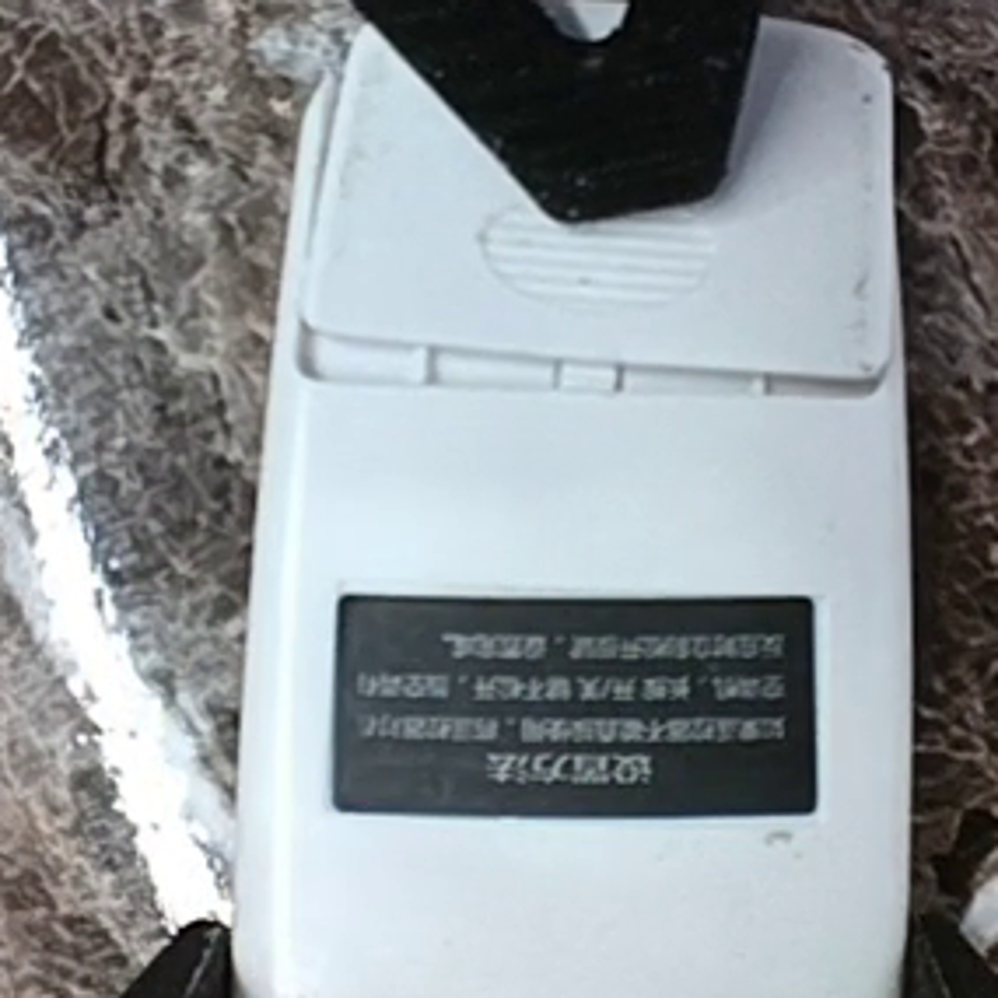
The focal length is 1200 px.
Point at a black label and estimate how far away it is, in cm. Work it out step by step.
Pixel: (477, 705)
Endpoints: (337, 709), (814, 709)
Size in pixels = 814 − 337 = 477 px
True size ≈ 3.7 cm
Distance = focal length × true size / size in pixels = 1200 × 3.7 / 477 = 9.3 cm
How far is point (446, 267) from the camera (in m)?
0.099
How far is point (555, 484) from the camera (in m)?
0.094
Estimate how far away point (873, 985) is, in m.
0.082
